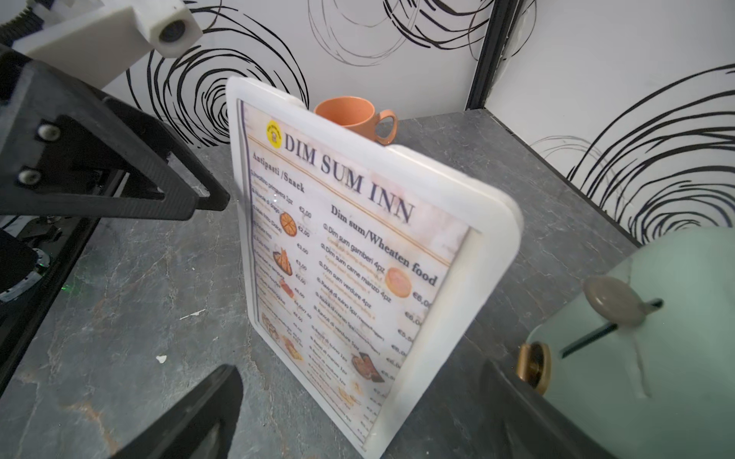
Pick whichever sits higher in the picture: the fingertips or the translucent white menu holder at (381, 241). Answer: The translucent white menu holder at (381, 241)
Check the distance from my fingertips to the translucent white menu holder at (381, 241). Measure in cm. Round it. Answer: Roughly 5 cm
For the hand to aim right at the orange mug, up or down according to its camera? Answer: Up
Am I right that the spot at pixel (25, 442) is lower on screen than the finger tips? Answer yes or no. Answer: Yes
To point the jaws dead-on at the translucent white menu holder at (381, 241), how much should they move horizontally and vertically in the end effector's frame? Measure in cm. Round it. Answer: Right 1 cm, up 3 cm
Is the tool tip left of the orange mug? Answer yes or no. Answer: No
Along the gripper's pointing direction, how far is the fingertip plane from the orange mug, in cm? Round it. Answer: Roughly 38 cm
